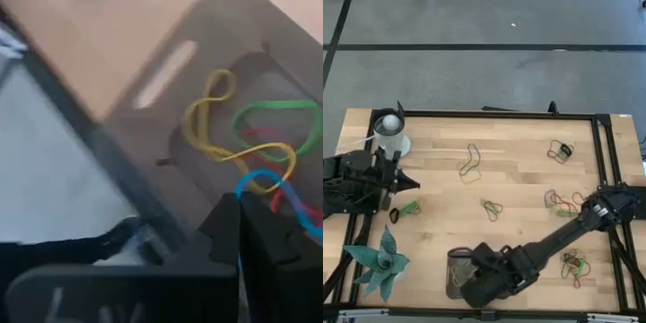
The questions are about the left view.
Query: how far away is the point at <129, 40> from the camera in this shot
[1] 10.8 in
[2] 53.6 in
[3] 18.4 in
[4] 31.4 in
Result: 1
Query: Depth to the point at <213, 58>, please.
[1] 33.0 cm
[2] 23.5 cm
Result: 2
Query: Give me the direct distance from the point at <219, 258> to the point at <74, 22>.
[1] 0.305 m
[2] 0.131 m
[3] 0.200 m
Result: 1
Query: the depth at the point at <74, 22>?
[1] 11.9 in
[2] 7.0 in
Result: 1
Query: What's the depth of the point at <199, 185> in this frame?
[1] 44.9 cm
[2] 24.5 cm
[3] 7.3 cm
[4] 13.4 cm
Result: 2
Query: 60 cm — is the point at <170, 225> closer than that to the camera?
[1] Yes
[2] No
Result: 1
